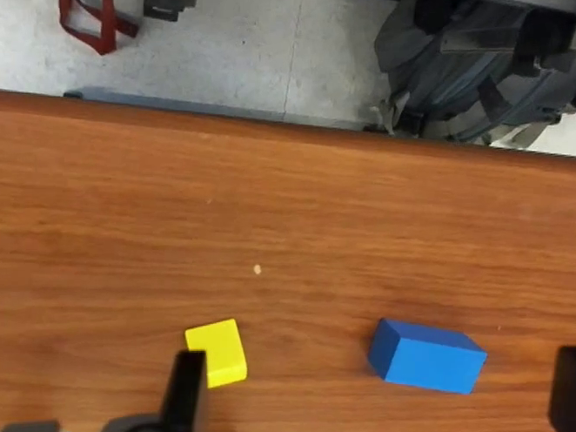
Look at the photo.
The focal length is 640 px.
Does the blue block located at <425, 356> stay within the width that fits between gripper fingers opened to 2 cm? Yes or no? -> no
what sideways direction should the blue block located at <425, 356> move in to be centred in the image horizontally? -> left
